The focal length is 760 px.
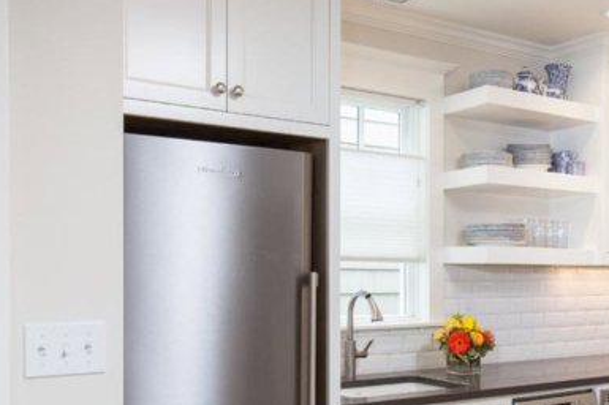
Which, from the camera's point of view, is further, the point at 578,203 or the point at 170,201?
the point at 578,203

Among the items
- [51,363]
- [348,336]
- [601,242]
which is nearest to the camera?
[51,363]

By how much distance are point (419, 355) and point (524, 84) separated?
139 cm

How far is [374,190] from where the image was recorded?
3.49m

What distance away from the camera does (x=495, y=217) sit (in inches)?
150

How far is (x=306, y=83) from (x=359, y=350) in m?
1.29

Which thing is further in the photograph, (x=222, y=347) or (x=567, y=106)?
(x=567, y=106)

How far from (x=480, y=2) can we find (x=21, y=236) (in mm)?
2361

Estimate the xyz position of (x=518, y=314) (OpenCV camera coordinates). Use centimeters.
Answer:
(111, 58, 381)

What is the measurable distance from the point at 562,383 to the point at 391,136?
141 centimetres

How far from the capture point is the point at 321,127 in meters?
2.59

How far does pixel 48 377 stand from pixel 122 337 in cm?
21

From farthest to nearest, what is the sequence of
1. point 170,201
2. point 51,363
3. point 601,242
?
point 601,242 > point 170,201 > point 51,363

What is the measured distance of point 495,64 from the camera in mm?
3959

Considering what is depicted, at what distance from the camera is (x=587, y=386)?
3.11m

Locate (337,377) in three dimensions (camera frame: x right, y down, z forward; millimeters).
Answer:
(111, 590, 2511)

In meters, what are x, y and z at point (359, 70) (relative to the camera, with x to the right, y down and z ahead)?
(0.25, -0.58, 3.46)

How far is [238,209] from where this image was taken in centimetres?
236

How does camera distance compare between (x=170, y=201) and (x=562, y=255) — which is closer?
(x=170, y=201)

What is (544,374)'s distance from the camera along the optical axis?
324 centimetres

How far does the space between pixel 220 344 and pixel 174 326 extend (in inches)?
6.1

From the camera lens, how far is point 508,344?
3.76 metres

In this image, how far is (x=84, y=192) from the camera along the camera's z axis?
6.52ft
